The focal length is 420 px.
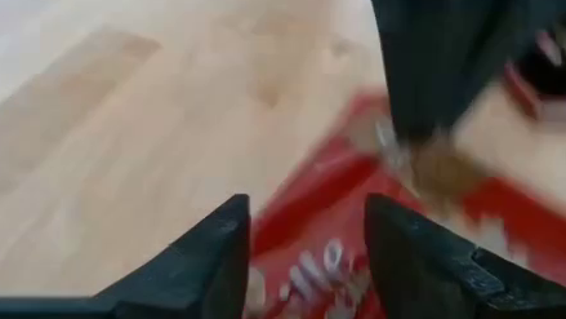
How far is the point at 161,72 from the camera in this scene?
0.27 meters

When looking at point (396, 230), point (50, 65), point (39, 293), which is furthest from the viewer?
point (50, 65)

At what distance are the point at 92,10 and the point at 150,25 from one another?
0.05 metres

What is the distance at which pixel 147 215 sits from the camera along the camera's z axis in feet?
0.67

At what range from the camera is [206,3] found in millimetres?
337

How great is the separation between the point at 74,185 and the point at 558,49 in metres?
0.22

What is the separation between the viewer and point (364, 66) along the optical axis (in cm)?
31.4

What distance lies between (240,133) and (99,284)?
0.367ft

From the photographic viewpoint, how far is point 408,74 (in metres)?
0.11

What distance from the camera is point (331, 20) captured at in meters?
0.35

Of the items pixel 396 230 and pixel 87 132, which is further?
pixel 87 132

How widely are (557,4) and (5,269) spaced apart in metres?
0.23

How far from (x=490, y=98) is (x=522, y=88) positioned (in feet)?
0.07

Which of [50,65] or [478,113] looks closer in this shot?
[50,65]

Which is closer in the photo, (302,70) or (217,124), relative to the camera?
(217,124)

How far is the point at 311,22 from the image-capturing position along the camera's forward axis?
34.2 cm

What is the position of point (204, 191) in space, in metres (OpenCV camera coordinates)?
(-0.041, 0.017, 0.217)

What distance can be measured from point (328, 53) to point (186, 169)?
0.500ft

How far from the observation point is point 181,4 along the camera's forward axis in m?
0.33

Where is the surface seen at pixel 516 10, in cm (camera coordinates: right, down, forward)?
(6.7, -4.3, 11.9)

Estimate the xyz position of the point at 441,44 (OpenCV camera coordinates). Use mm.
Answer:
(42, -30, 111)

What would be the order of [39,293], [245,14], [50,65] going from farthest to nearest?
[245,14] → [50,65] → [39,293]

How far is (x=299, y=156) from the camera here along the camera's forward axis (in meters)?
0.24
